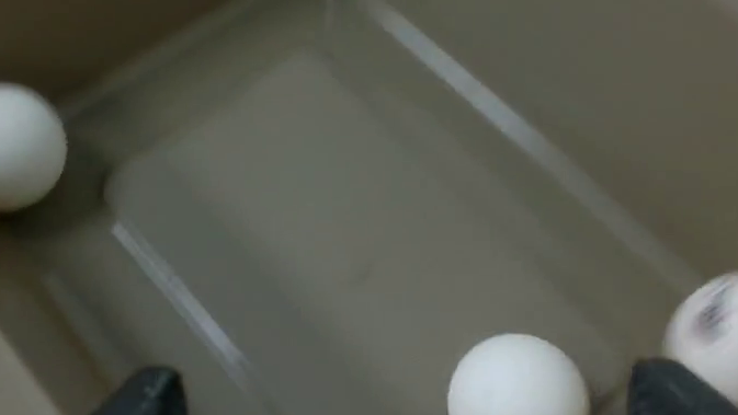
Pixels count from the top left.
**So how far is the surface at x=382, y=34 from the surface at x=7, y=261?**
Roughly 16.7cm

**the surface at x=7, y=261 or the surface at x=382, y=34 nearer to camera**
The surface at x=7, y=261

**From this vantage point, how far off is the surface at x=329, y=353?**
Roughly 32.8cm

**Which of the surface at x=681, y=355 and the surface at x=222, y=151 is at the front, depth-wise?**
The surface at x=681, y=355

